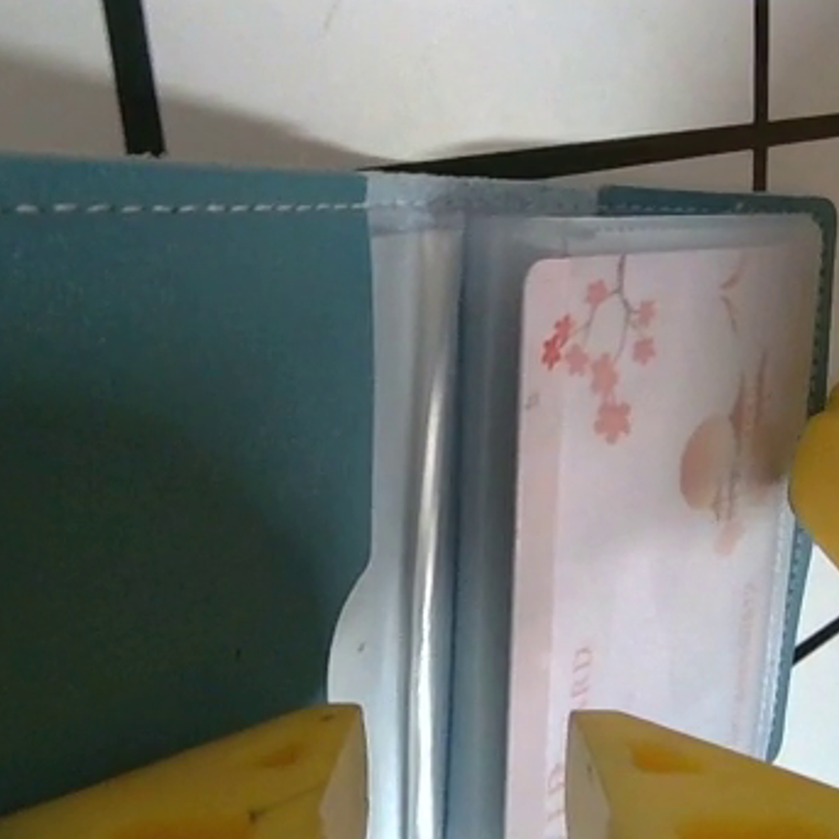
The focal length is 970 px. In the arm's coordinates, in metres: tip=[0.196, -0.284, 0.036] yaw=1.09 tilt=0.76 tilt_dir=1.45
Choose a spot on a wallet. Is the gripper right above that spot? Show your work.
Wallet: at (123, 458)
Where the gripper would land: (363, 688)
Gap right in the image: about -0.027 m
Gap up in the image: about 0.033 m
Image right, in the arm's axes = (cos(yaw), sin(yaw)) = (cos(1.09), sin(1.09)) = (0.462, 0.887)
Image up, in the arm's axes = (-sin(yaw), cos(yaw)) = (-0.887, 0.462)
Move = gap right * image right + gap up * image up = -0.027 * (0.462, 0.887) + 0.033 * (-0.887, 0.462) = (-0.042, -0.009) m
Goal = tip + move = (0.196, -0.284) + (-0.042, -0.009) = (0.154, -0.293) m
Distance to move = sqrt((-0.042)^2 + (-0.009)^2) = 0.043 m
Lined up (within 0.02 m)? 0.043 >= 0.02, so no
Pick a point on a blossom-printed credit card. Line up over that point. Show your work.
Blossom-printed credit card: at (666, 360)
Where the gripper would land: (363, 688)
Gap right in the image: about 0.041 m
Gap up in the image: about 0.033 m
Image right, in the arm's axes = (cos(yaw), sin(yaw)) = (cos(1.09), sin(1.09)) = (0.462, 0.887)
Image up, in the arm's axes = (-sin(yaw), cos(yaw)) = (-0.887, 0.462)
Move = gap right * image right + gap up * image up = 0.041 * (0.462, 0.887) + 0.033 * (-0.887, 0.462) = (-0.010, 0.052) m
Goal = tip + move = (0.196, -0.284) + (-0.010, 0.052) = (0.186, -0.232) m
Distance to move = sqrt((-0.010)^2 + 0.052^2) = 0.053 m
Lined up before the move (within 0.02 m)? 0.053 >= 0.02, so no
